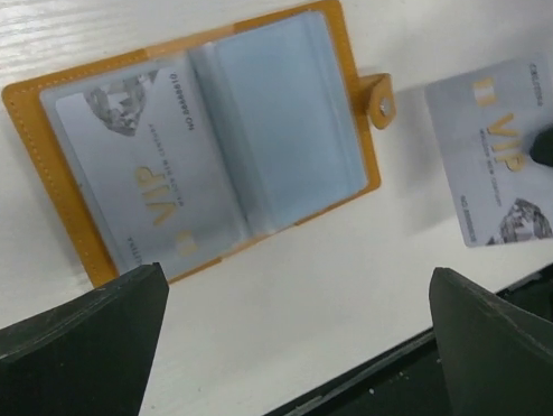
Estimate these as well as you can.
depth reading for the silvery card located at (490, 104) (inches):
8
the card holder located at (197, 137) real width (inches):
4
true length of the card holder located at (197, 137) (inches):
6
